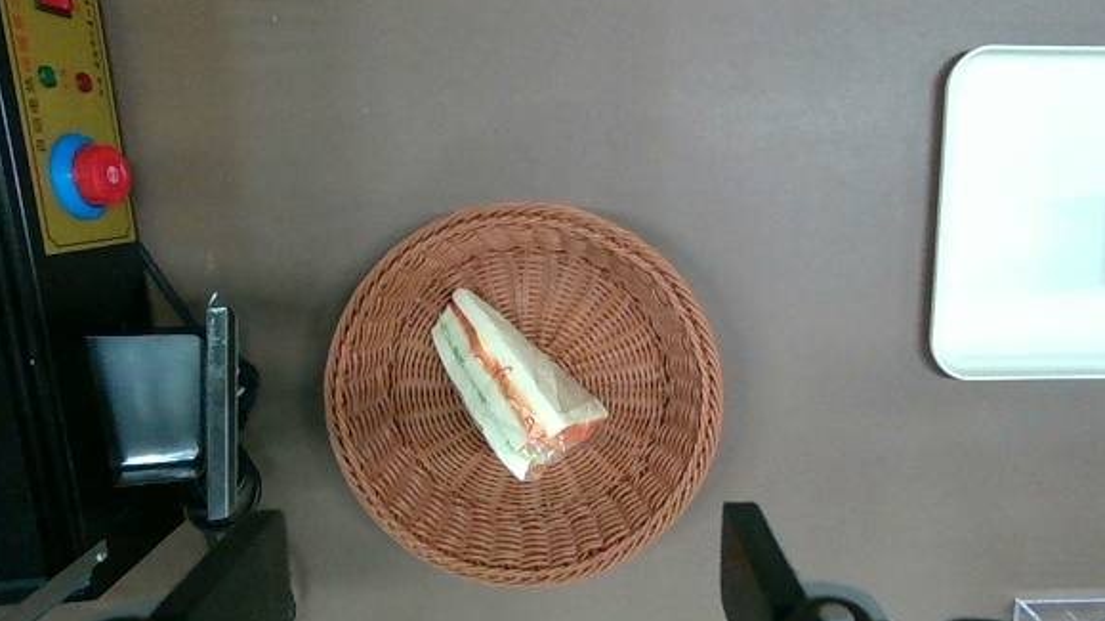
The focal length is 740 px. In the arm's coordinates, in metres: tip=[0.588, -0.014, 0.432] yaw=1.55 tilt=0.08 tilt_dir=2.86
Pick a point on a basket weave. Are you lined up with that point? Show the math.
Basket weave: pixel (586, 291)
Spot straight below the gripper: (578, 286)
Gap right in the image: about 0.007 m
Gap up in the image: about -0.004 m
Image right, in the arm's axes = (cos(yaw), sin(yaw)) = (cos(1.55), sin(1.55)) = (0.021, 1.000)
Image up, in the arm's axes = (-sin(yaw), cos(yaw)) = (-1.000, 0.021)
Move = gap right * image right + gap up * image up = 0.007 * (0.021, 1.000) + (-0.004) * (-1.000, 0.021) = (0.004, 0.007) m
New position = tip + move = (0.588, -0.014) + (0.004, 0.007) = (0.592, -0.007) m
Length of the move = sqrt(0.004^2 + 0.007^2) = 0.008 m
Lined up (within 0.02 m)? 0.008 < 0.02, so yes
